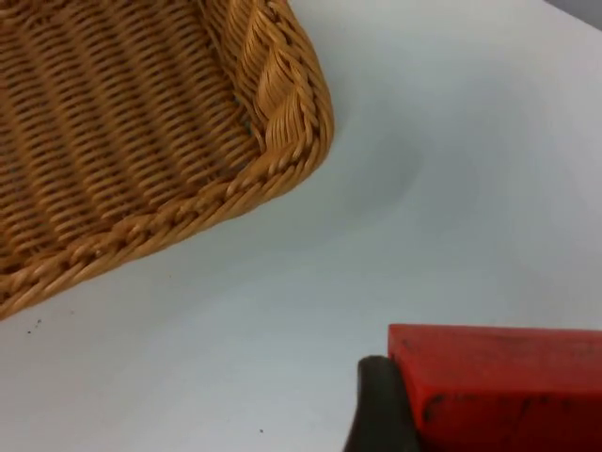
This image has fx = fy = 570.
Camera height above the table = 299 millimetres
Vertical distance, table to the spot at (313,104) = 65 millimetres
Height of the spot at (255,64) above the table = 33 millimetres
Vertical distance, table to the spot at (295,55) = 64 millimetres
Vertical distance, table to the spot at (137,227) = 66 millimetres
